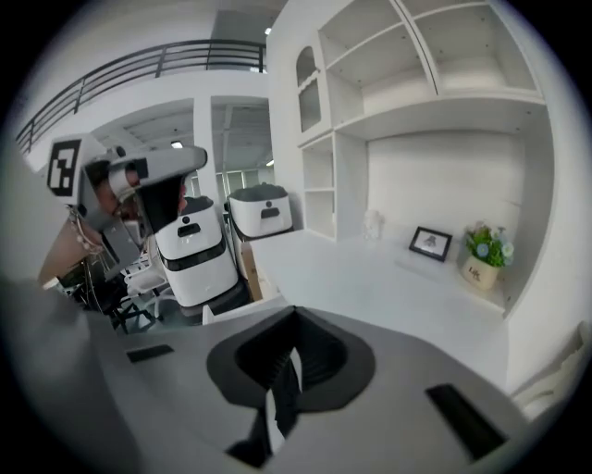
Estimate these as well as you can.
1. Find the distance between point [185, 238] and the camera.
Somewhere near 33.3 inches.
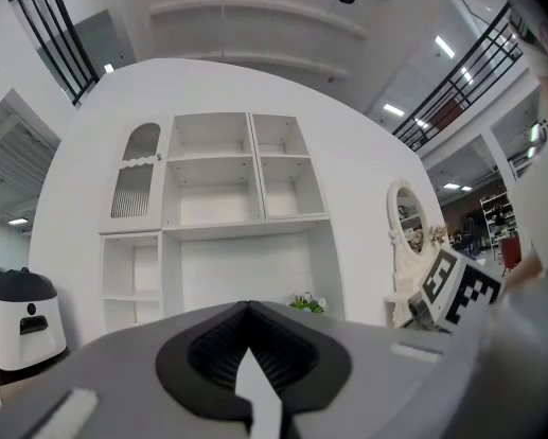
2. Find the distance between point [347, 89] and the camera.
Somewhere near 169.5 inches.
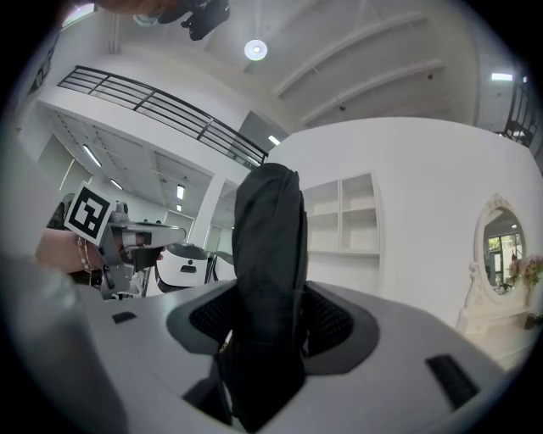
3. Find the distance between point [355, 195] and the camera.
Somewhere near 44.7 inches.
